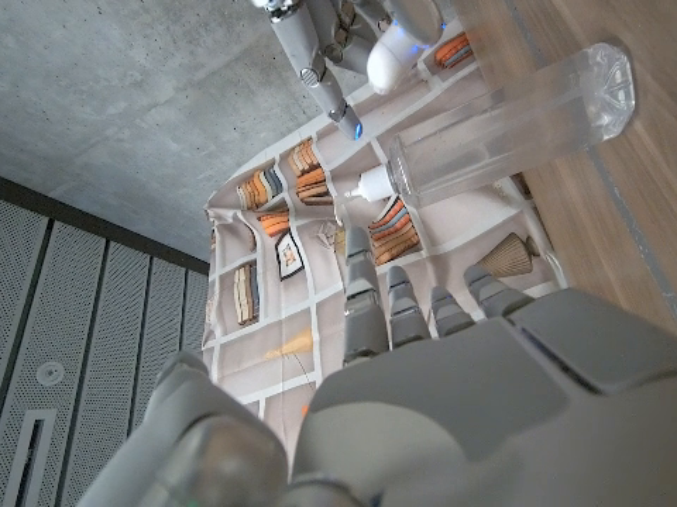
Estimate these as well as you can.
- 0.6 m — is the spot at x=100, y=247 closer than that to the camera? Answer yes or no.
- no
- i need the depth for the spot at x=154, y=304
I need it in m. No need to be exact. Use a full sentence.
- Seen from the camera, the spot at x=154, y=304 lies at a depth of 1.5 m.
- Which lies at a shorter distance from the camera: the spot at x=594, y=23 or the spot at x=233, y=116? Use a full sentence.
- Comparing how far the spot at x=594, y=23 and the spot at x=233, y=116 are from the camera, the nearer is the spot at x=594, y=23.
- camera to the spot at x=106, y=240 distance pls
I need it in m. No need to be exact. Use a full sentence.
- Measured from the camera, the spot at x=106, y=240 is 1.4 m away.
